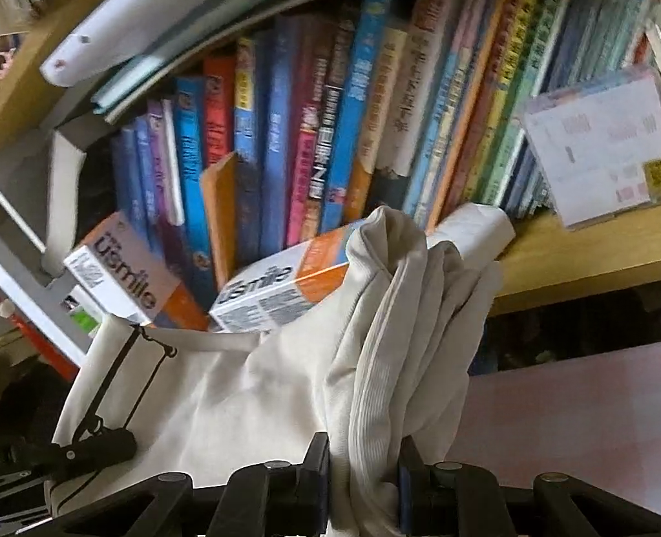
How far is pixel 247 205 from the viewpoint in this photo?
37.5 centimetres

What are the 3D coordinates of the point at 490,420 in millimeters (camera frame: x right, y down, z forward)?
(88, 82, 246)

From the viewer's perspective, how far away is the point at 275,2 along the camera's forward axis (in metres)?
0.220

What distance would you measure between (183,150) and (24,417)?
468mm

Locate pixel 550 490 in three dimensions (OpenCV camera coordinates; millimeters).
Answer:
(39, 39, 73)

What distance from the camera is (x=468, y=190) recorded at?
301 millimetres

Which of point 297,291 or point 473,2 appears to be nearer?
point 473,2

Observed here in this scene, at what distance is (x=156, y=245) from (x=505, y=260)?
30.7 centimetres

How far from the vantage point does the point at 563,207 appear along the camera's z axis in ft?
0.855

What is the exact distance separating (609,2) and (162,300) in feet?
1.294

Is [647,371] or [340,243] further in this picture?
[340,243]

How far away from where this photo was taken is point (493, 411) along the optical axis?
0.248 metres

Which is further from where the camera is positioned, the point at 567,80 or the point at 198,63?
the point at 198,63

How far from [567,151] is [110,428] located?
11.56 inches

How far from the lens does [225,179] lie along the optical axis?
1.169 ft

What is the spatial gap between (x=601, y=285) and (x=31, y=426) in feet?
2.176

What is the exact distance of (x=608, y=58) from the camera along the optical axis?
21.9 cm

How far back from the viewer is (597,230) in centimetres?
25.5

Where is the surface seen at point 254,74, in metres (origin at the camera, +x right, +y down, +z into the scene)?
(-0.051, -0.130, 0.303)

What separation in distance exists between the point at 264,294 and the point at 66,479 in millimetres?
187

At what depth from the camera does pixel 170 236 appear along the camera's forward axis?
0.416m

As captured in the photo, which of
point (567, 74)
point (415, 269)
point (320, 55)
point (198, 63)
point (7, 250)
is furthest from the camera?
point (7, 250)

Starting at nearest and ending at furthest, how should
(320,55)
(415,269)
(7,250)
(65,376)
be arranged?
1. (415,269)
2. (320,55)
3. (7,250)
4. (65,376)
